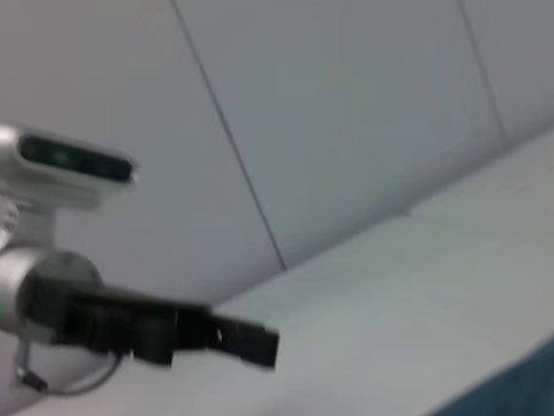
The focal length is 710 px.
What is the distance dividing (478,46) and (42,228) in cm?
73.2

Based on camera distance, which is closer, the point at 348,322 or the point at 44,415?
the point at 348,322

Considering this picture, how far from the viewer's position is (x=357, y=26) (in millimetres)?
960

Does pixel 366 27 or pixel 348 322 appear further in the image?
pixel 366 27

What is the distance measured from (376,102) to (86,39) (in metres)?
0.392

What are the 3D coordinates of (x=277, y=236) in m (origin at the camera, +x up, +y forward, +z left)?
(-0.039, 0.964, -0.001)

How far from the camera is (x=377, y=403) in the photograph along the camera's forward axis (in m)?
0.533

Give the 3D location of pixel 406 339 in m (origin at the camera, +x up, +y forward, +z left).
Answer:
(-0.112, 0.611, -0.111)

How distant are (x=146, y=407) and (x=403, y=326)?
266mm

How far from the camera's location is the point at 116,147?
877 millimetres

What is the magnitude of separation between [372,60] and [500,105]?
219 millimetres

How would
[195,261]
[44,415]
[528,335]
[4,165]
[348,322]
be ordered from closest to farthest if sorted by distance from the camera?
[4,165], [528,335], [348,322], [44,415], [195,261]

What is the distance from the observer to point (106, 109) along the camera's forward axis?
0.866 meters

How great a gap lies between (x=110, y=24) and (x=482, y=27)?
525 mm

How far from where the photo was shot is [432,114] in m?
1.015

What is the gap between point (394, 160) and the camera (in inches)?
39.54

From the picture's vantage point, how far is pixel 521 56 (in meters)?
1.052

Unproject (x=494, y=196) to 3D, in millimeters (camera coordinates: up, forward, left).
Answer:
(14, 878, -268)

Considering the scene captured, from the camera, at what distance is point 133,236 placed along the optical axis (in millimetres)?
901

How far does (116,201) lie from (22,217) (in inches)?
15.37

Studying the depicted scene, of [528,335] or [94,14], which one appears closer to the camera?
[528,335]

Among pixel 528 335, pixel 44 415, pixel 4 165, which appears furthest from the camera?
pixel 44 415

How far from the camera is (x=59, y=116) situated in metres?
0.850
